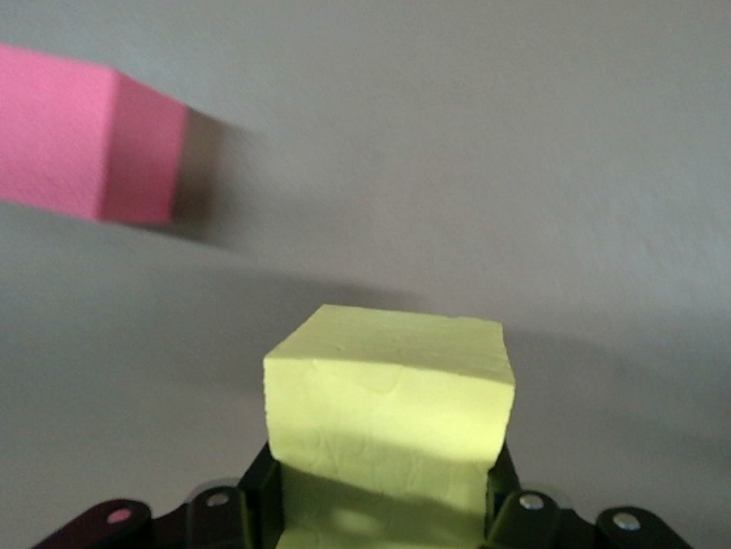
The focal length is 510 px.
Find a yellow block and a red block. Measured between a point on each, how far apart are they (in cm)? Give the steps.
Yellow block: pixel (387, 403), depth ≈ 12.6 cm
Red block: pixel (90, 137), depth ≈ 19.6 cm
Offset in the image plane ≈ 14.9 cm
Depth offset = 19.6 − 12.6 = 7.0 cm
Total distance = √(offset in the image plane² + depth offset²) = √(14.9² + 7.0²) = 16.5 cm
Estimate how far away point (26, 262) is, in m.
0.264
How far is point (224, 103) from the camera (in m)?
0.251
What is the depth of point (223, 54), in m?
0.248
